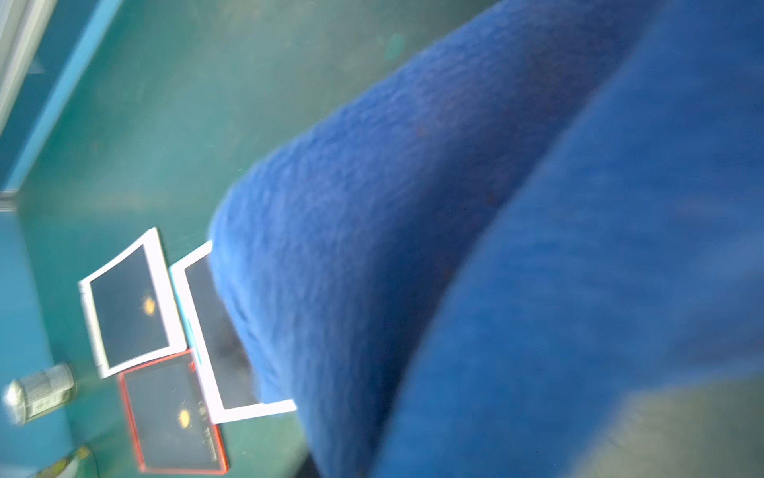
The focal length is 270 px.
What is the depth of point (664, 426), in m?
0.154
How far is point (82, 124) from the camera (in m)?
0.433
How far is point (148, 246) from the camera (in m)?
0.366
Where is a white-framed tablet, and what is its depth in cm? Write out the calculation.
Pixel: (125, 292)
Edges: (115, 256), (143, 362)
Size in pixels = sqrt((143 - 115)^2 + (362 - 256)^2) = 110 px
Physical size: about 15.5 cm
Distance = focal length * physical size / size in pixels = 270 * 15.5 / 110 = 38.0 cm
